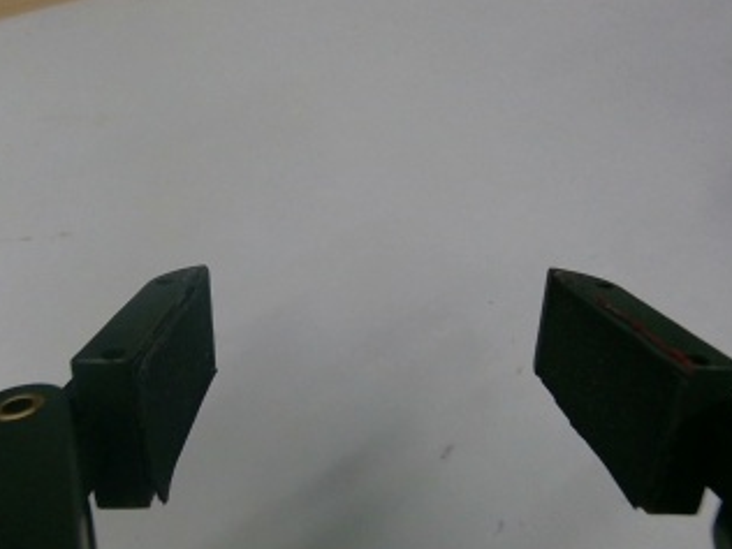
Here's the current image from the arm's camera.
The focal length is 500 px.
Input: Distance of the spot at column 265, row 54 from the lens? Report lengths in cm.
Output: 25.9 cm
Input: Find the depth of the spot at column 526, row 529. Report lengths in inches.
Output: 5.2 in
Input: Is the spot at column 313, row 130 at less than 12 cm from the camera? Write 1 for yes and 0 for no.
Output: 0
